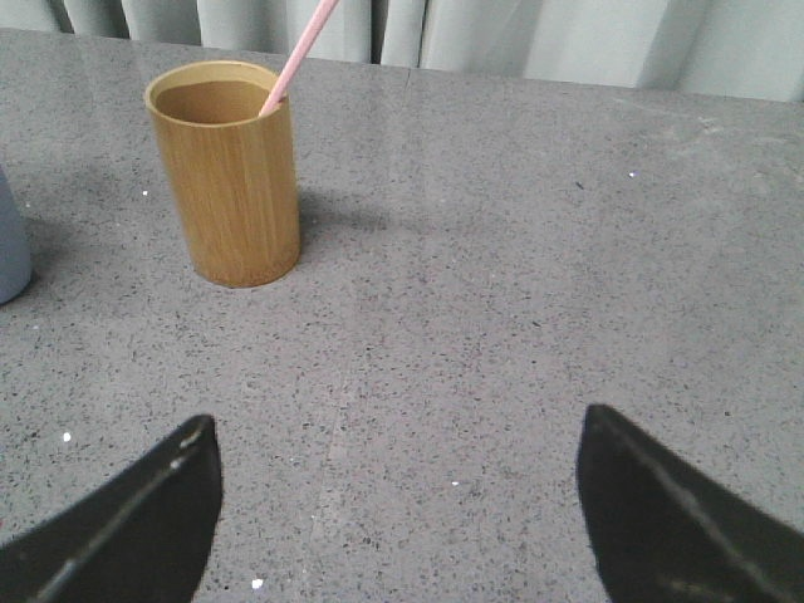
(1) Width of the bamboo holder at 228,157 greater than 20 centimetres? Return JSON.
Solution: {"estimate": false}
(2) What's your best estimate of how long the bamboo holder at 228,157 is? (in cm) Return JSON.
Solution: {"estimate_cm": 14.7}
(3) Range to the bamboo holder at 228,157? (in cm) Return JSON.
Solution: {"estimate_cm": 35.5}
